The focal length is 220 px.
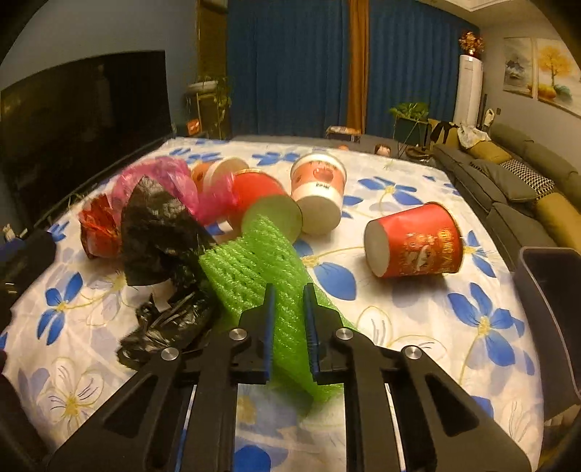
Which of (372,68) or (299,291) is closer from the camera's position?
(299,291)

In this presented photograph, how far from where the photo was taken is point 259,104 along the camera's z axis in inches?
111.79

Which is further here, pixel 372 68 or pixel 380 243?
pixel 372 68

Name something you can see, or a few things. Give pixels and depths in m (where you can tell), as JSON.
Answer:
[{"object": "green foam net", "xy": [261, 261]}, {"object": "flowered worktop", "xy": [418, 320], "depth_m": 0.155}, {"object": "red cup", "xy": [267, 203], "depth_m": 0.184}, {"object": "black bag", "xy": [160, 232], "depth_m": 0.138}]

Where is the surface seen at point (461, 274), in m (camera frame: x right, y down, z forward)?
(0.189, 0.040, 0.190)

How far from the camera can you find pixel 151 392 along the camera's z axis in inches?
1.98

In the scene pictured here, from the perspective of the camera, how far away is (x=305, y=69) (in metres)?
2.406

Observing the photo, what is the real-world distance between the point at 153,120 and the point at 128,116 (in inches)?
10.73

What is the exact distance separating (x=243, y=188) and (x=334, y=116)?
3.118 m

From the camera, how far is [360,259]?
0.214 metres

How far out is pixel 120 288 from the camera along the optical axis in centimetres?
17.6

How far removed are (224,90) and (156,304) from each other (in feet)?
7.937

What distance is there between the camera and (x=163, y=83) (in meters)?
1.345

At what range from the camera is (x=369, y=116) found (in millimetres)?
2644

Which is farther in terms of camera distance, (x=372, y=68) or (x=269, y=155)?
(x=372, y=68)

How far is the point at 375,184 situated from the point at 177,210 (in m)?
0.308

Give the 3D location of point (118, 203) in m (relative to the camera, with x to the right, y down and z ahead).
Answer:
(-0.155, -0.031, 0.159)

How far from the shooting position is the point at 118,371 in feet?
0.365
